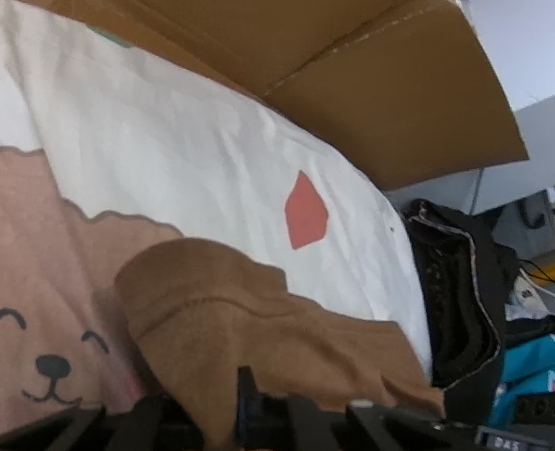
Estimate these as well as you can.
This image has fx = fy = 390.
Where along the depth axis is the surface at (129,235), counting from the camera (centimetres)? I'd estimate 19.1 centimetres.
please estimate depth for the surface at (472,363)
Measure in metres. The camera is 0.361 metres from the surface at (472,363).
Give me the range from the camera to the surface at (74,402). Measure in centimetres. Close to 13.8 centimetres.
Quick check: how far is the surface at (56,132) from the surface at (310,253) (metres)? 0.215 metres
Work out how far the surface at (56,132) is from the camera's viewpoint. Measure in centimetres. It's roughly 17.8 centimetres from the lens.
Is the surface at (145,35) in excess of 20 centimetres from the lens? Yes.
